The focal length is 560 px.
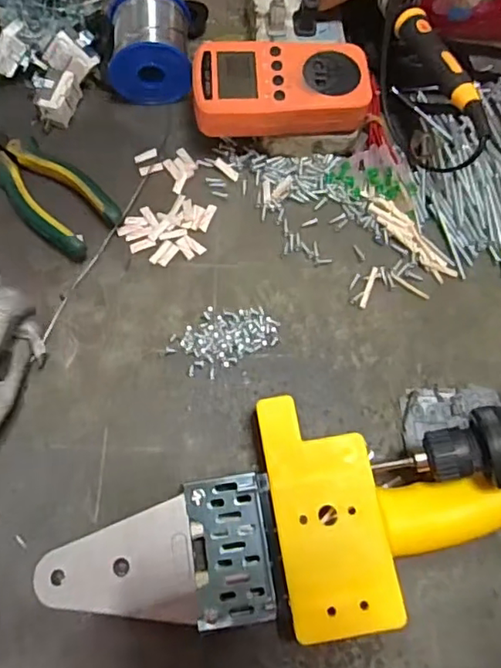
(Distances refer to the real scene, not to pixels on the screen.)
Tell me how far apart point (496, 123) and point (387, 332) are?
210 millimetres

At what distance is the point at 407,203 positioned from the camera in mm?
429

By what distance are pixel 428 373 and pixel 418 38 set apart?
0.804ft

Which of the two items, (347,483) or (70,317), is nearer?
(347,483)

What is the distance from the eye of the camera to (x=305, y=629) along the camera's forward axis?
1.048ft

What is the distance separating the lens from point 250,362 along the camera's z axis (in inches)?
15.54

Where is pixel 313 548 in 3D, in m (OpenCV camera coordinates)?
(0.034, 0.116, 0.329)

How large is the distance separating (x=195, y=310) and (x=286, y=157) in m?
0.148

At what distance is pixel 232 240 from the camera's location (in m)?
0.420

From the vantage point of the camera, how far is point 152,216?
417 millimetres

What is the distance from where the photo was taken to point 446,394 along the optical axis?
39.9 cm

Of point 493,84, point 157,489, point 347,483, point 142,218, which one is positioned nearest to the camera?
point 347,483

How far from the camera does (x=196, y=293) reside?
40.7cm

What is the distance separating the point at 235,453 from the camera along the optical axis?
381 mm

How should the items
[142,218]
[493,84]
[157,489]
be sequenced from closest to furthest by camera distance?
[157,489] → [142,218] → [493,84]

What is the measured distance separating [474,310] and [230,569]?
24.6 centimetres

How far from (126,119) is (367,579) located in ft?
1.223

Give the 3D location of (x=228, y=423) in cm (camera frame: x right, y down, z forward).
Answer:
(-1.5, 5.8, 38.5)

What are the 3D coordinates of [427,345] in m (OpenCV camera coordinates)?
(0.126, 0.006, 0.410)

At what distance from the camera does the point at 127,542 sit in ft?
1.131

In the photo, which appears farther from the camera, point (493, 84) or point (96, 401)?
point (493, 84)

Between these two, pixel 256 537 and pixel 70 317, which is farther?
pixel 70 317

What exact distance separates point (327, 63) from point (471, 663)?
0.396m
